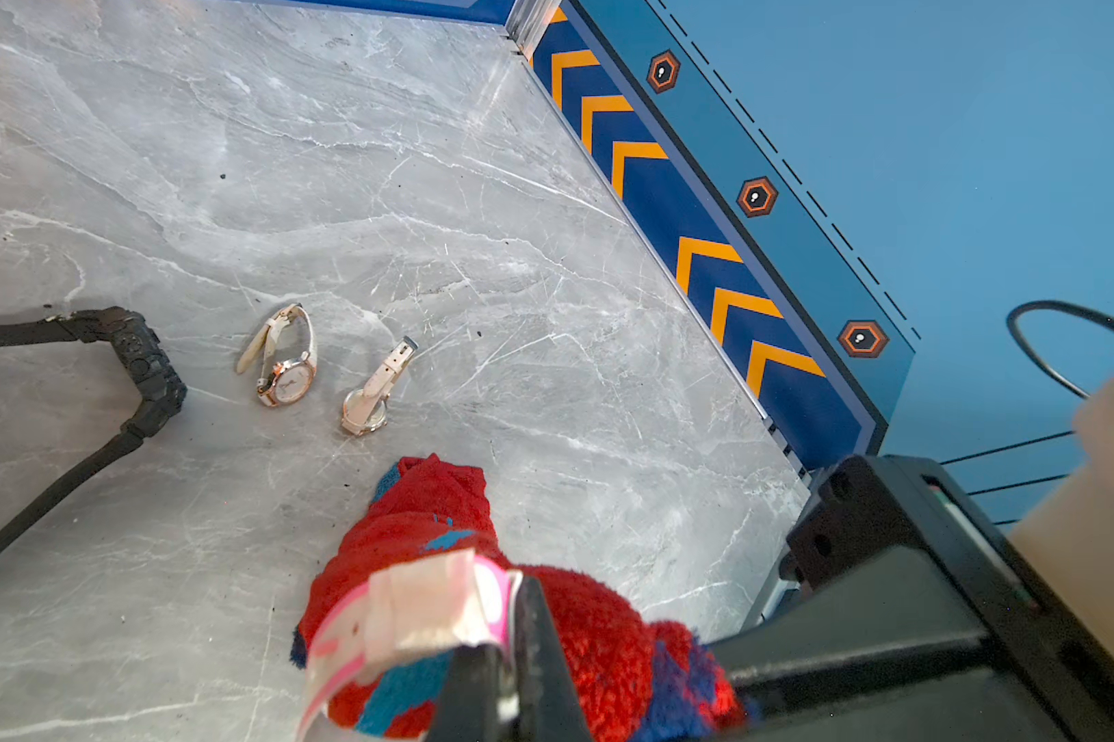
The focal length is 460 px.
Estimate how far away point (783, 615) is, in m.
0.106
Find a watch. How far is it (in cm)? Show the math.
Position in the image: (285, 382)
Edges: (260, 328), (309, 387)
Size in the image = sqrt((309 - 260)^2 + (387 - 328)^2) = 77 px
Physical size ≈ 5.1 cm
Depth = focal length * physical size / size in the image = 460 * 5.1 / 77 = 30.5 cm
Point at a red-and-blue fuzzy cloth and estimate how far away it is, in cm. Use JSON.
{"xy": [654, 690], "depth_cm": 9.2}
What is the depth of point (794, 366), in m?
0.599
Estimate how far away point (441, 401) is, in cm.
36.0
